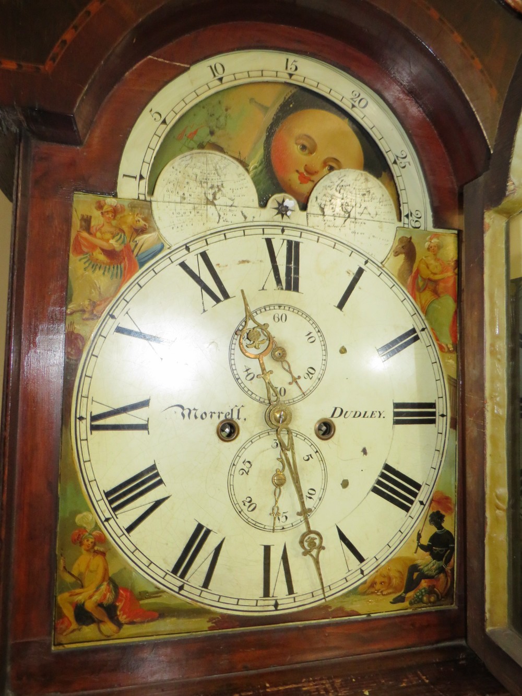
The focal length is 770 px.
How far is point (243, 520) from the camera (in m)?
0.649
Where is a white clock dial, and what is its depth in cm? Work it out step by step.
Position in the image: (202, 386)
Opposite edges: (183, 595), (336, 238)
Size in pixels = sqrt((336 - 183)**2 + (595 - 238)**2) = 388 px
True size ~ 33.0 cm
Depth = focal length * true size / size in pixels = 770 * 33.0 / 388 = 65.5 cm
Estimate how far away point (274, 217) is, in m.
0.673
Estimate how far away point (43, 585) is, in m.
0.604
